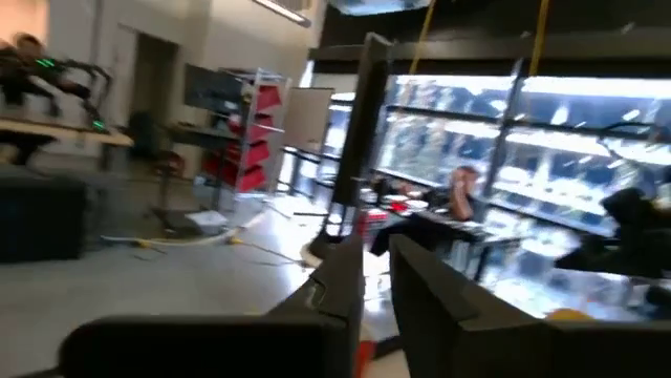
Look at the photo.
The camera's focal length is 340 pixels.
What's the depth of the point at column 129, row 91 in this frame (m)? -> about 4.090 m
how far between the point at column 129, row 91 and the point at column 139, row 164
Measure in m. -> about 0.949 m
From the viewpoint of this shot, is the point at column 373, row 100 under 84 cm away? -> no
